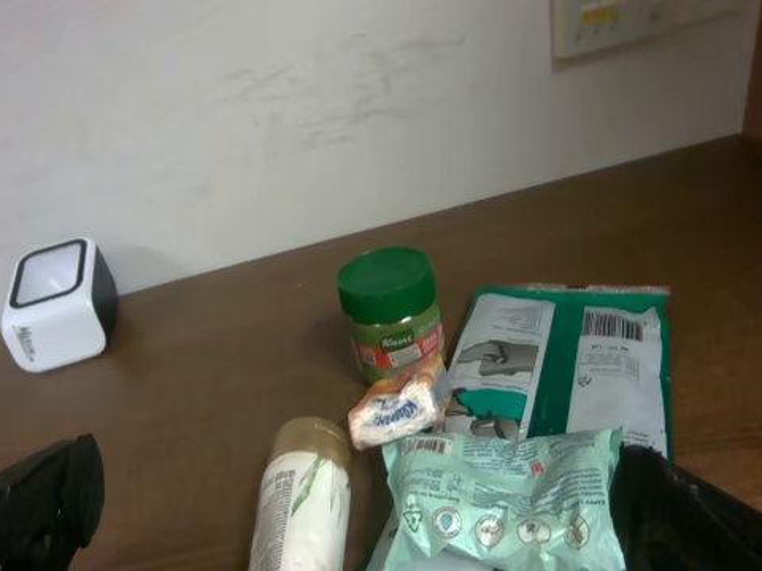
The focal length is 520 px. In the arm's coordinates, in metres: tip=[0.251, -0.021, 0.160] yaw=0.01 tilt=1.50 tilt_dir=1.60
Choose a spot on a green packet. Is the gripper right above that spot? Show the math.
Green packet: at (564, 373)
Going straight down, the gripper lands: below the image
Gap right in the image ≈ 0.105 m
Gap up in the image ≈ 0.194 m
Image right, in the arm's axes = (cos(yaw), sin(yaw)) = (cos(0.01), sin(0.01)) = (1.000, 0.010)
Image up, in the arm's axes = (-sin(yaw), cos(yaw)) = (-0.010, 1.000)
Move = gap right * image right + gap up * image up = 0.105 * (1.000, 0.010) + 0.194 * (-0.010, 1.000) = (0.103, 0.195) m
New position = tip + move = (0.251, -0.021) + (0.103, 0.195) = (0.354, 0.174) m
Length of the move = sqrt(0.103^2 + 0.195^2) = 0.221 m
Lined up (within 0.02 m)? 0.221 >= 0.02, so no
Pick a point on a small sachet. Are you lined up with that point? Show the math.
Small sachet: at (396, 408)
Going straight down, the gripper lands: below the image
Gap right in the image ≈ -0.001 m
Gap up in the image ≈ 0.144 m
Image right, in the arm's axes = (cos(yaw), sin(yaw)) = (cos(0.01), sin(0.01)) = (1.000, 0.010)
Image up, in the arm's axes = (-sin(yaw), cos(yaw)) = (-0.010, 1.000)
Move = gap right * image right + gap up * image up = -0.001 * (1.000, 0.010) + 0.144 * (-0.010, 1.000) = (-0.002, 0.144) m
New position = tip + move = (0.251, -0.021) + (-0.002, 0.144) = (0.249, 0.123) m
Length of the move = sqrt((-0.002)^2 + 0.144^2) = 0.144 m
Lined up (within 0.02 m)? 0.144 >= 0.02, so no
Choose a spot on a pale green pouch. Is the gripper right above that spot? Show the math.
Pale green pouch: at (500, 492)
Going straight down, the gripper lands: below the image
Gap right in the image ≈ 0.042 m
Gap up in the image ≈ 0.097 m
Image right, in the arm's axes = (cos(yaw), sin(yaw)) = (cos(0.01), sin(0.01)) = (1.000, 0.010)
Image up, in the arm's axes = (-sin(yaw), cos(yaw)) = (-0.010, 1.000)
Move = gap right * image right + gap up * image up = 0.042 * (1.000, 0.010) + 0.097 * (-0.010, 1.000) = (0.041, 0.097) m
New position = tip + move = (0.251, -0.021) + (0.041, 0.097) = (0.292, 0.076) m
Length of the move = sqrt(0.041^2 + 0.097^2) = 0.105 m
Lined up (within 0.02 m)? 0.105 >= 0.02, so no
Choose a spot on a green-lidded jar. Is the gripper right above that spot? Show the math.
Green-lidded jar: at (391, 318)
Going straight down, the gripper lands: below the image
Gap right in the image ≈ 0.004 m
Gap up in the image ≈ 0.217 m
Image right, in the arm's axes = (cos(yaw), sin(yaw)) = (cos(0.01), sin(0.01)) = (1.000, 0.010)
Image up, in the arm's axes = (-sin(yaw), cos(yaw)) = (-0.010, 1.000)
Move = gap right * image right + gap up * image up = 0.004 * (1.000, 0.010) + 0.217 * (-0.010, 1.000) = (0.002, 0.217) m
New position = tip + move = (0.251, -0.021) + (0.002, 0.217) = (0.253, 0.196) m
Length of the move = sqrt(0.002^2 + 0.217^2) = 0.217 m
Lined up (within 0.02 m)? 0.217 >= 0.02, so no
